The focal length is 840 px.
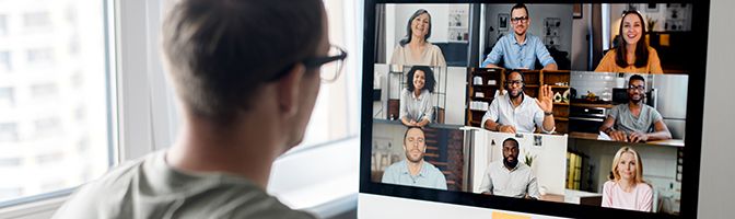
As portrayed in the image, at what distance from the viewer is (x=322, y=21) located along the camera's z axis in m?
0.88

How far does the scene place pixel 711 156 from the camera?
1.36m

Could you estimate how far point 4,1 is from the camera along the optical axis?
4.70 ft

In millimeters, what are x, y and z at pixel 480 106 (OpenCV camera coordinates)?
(200, -5, 1493)

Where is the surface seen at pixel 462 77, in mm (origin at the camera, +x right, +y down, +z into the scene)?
(168, -57, 1502)

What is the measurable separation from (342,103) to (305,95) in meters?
1.44

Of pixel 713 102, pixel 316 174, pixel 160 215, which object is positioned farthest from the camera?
pixel 316 174

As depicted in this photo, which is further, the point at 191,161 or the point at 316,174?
the point at 316,174

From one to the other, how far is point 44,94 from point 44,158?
4.6 inches

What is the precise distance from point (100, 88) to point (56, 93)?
90 millimetres

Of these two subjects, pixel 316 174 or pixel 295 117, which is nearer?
pixel 295 117

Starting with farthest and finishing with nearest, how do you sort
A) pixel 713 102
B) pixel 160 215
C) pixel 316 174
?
pixel 316 174 > pixel 713 102 > pixel 160 215

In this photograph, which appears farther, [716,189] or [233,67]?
[716,189]

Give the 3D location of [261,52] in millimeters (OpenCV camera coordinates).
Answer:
(-103, -56, 823)

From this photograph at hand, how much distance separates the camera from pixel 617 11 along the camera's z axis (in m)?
1.38

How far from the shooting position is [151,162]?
858 mm

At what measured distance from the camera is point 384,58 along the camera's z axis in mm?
1562

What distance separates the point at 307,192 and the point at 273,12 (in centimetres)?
140

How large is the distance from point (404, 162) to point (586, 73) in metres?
0.37

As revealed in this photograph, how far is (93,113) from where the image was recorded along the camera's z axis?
162 centimetres

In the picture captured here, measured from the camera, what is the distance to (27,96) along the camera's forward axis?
1497 millimetres

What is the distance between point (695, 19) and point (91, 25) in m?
1.06

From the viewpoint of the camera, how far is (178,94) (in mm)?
862
